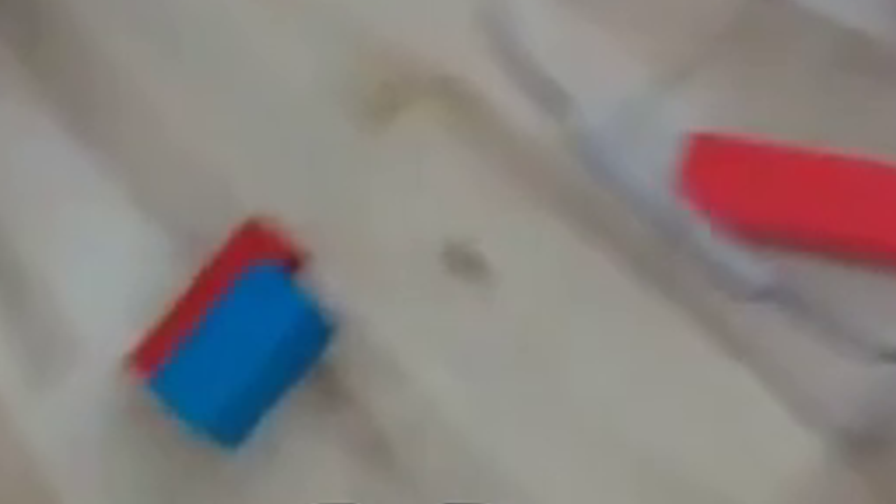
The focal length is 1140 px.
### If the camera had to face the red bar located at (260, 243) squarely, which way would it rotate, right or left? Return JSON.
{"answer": "left"}

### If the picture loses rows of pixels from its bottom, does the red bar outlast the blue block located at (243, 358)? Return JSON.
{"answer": "yes"}

